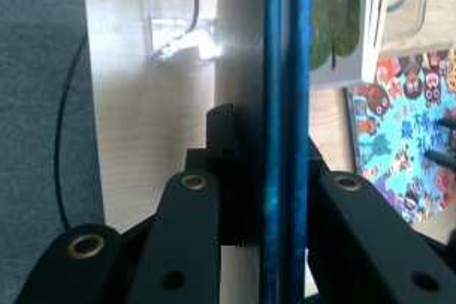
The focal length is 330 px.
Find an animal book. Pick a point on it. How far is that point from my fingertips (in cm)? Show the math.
Where the fingertips would meet: pixel (244, 148), depth ≈ 11.4 cm
Animal book: pixel (417, 93), depth ≈ 49.5 cm
Forward = object depth − fingertip depth = 49.5 − 11.4 = 38.1 cm
Right of the fingertips ≈ 29.9 cm
Down from the fingertips ≈ -5.9 cm
Total distance = √(forward² + right² + down²) = √(38.1² + 29.9² + (-5.9)²) = 48.8 cm
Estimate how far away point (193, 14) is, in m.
0.372
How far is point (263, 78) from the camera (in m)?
0.067
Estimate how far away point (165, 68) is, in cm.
36.1
